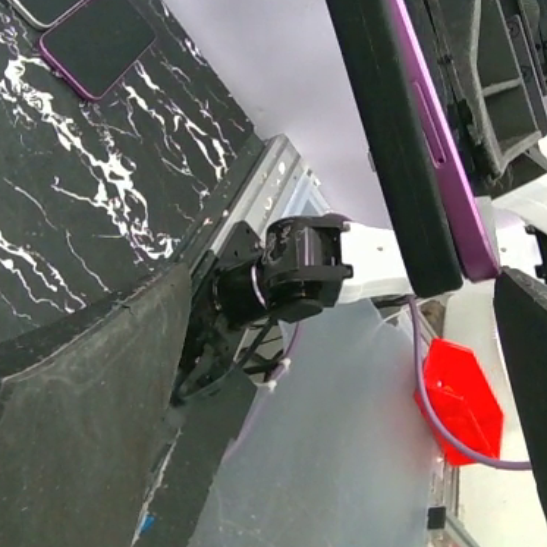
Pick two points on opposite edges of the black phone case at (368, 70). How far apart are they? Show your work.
Physical size ≈ 1.1 cm
Opposite edges: (349, 76), (400, 62)
Size in the image = √((400 - 349)² + (76 - 62)²) = 53 px
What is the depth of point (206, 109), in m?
0.683
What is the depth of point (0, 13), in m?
0.481
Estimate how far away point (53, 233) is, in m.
0.452
